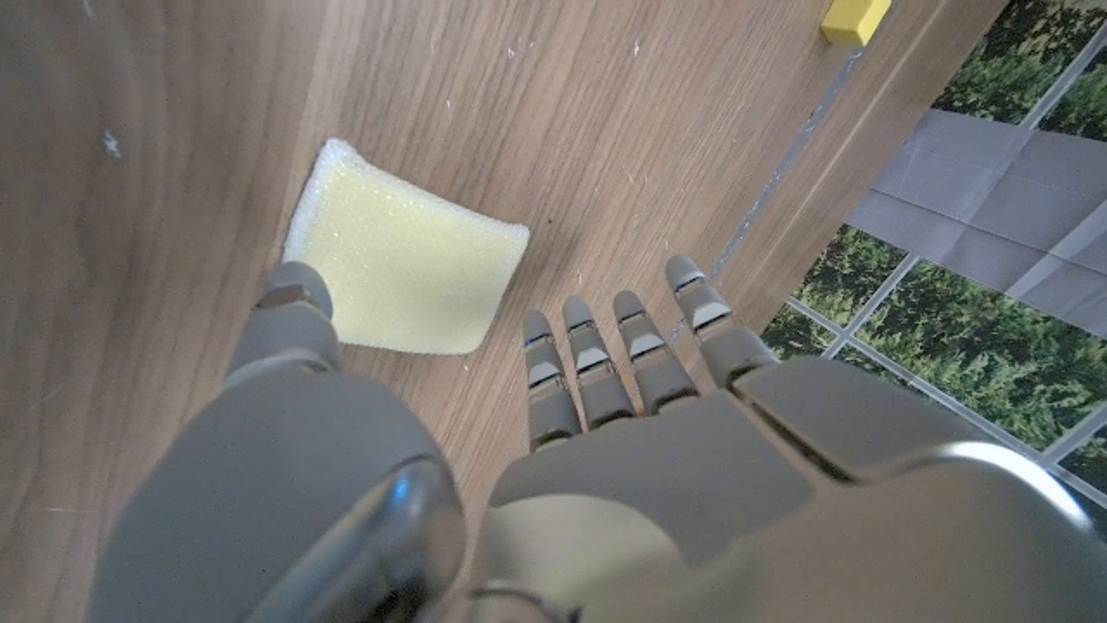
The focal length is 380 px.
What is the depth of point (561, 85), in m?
0.186
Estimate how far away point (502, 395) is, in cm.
29.5
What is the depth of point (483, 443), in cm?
31.6
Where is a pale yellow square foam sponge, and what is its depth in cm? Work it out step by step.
Position in the image: (402, 260)
Opposite edges: (293, 217), (494, 313)
Size in pixels = √((494 − 293)² + (313 − 217)²) = 223 px
Physical size ≈ 10.8 cm
Distance from the camera = focal length × physical size / size in pixels = 380 × 10.8 / 223 = 18.4 cm
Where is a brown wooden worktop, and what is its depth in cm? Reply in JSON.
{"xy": [571, 104], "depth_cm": 19.4}
